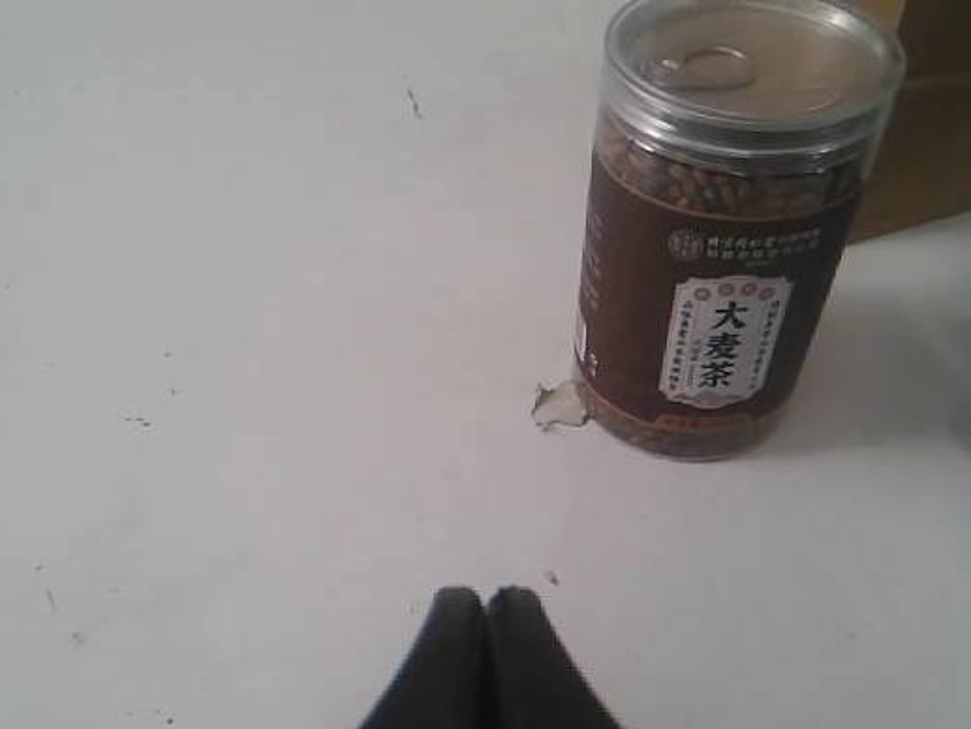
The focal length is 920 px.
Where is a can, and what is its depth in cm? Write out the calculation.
Location: (731, 224)
Edges: (587, 197), (844, 245)
Span in pixels = √((844 - 587)² + (245 - 197)²) = 261 px
Actual span ≈ 6.9 cm
Distance = focal length × actual span / span in pixels = 920 × 6.9 / 261 = 24.3 cm
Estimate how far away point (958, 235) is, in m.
0.38
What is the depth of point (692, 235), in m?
0.23
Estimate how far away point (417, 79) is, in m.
0.48
